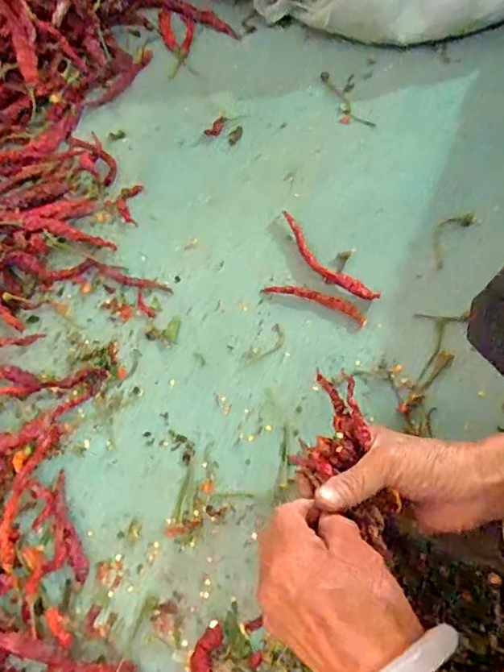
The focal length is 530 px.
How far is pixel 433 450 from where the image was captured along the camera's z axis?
0.326 meters

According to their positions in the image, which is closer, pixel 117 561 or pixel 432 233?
pixel 117 561

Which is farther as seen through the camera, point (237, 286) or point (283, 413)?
point (237, 286)

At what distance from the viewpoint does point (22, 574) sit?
389 millimetres

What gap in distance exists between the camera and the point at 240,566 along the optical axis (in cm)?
37.8

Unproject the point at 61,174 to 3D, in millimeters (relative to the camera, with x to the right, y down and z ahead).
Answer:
(-196, -166, 544)

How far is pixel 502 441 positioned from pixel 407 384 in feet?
0.354

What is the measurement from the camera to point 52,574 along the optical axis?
15.22 inches

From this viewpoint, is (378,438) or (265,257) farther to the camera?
(265,257)

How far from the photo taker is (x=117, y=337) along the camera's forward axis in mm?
465

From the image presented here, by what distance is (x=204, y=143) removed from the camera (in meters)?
0.552

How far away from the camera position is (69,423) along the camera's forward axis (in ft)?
1.415

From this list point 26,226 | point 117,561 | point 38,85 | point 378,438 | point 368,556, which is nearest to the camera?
point 368,556

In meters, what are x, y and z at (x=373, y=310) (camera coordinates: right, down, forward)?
(0.105, -0.022, 0.453)

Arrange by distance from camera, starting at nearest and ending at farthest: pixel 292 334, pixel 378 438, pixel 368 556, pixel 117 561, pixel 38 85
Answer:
pixel 368 556, pixel 378 438, pixel 117 561, pixel 292 334, pixel 38 85

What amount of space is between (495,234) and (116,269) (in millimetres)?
347

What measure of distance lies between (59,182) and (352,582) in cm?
47.1

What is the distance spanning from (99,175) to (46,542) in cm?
34.7

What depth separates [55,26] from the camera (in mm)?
570

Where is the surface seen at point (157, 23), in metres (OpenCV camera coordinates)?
(-0.110, -0.361, 0.612)

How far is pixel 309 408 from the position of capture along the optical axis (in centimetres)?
42.4

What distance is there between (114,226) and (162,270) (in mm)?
71

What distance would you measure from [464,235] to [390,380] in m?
0.155
